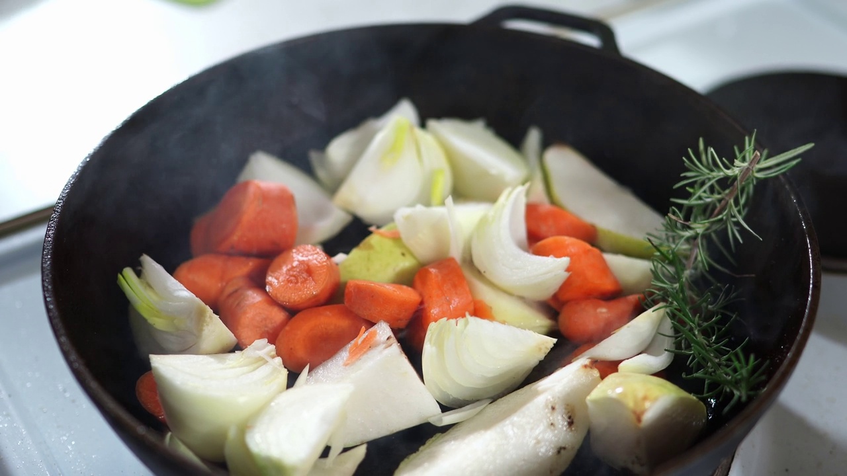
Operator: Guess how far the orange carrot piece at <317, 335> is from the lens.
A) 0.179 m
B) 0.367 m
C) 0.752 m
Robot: B
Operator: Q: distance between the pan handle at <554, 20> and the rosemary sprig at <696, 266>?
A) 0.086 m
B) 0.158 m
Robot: B
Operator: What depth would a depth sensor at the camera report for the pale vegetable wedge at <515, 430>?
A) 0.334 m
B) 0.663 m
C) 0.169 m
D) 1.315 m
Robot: A
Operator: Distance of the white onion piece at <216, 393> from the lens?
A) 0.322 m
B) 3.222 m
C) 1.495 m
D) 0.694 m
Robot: A
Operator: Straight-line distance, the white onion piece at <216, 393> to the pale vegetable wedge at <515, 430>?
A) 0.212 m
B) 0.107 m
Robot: B
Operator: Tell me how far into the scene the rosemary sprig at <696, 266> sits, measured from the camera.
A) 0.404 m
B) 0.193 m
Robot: A
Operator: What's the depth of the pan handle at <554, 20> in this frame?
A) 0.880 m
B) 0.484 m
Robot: B
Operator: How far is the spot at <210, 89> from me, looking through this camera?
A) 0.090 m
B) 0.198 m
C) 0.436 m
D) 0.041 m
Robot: C
